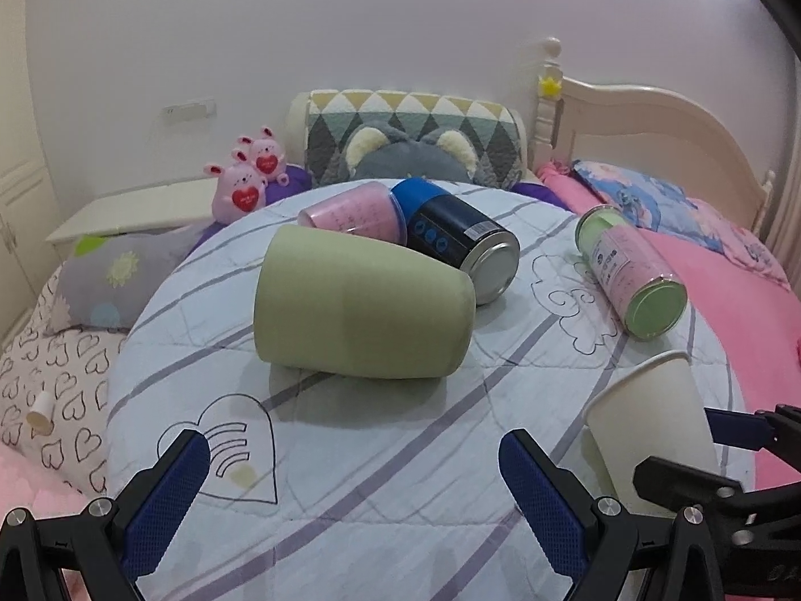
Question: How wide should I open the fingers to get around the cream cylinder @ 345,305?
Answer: 2.7in

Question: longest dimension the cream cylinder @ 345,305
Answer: 4.1in

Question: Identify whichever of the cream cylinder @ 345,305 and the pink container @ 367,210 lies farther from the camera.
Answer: the pink container

